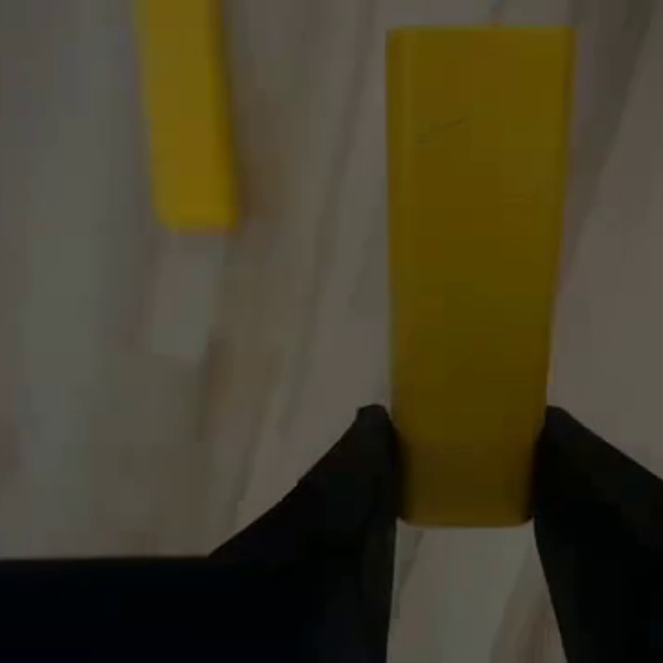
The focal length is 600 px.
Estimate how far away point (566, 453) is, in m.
0.085
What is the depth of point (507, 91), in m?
0.075
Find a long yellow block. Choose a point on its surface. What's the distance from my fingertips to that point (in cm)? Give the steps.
Where the fingertips would meet: at (473, 441), depth ≈ 11.0 cm
Long yellow block: at (477, 80), depth ≈ 7.4 cm
Forward = object depth - fingertip depth = 7.4 - 11.0 = -3.6 cm
Right of the fingertips ≈ -0.3 cm
Down from the fingertips ≈ -5.1 cm
Total distance = √(forward² + right² + down²) = √((-3.6)² + (-0.3)² + (-5.1)²) = 6.2 cm
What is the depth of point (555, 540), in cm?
8.8
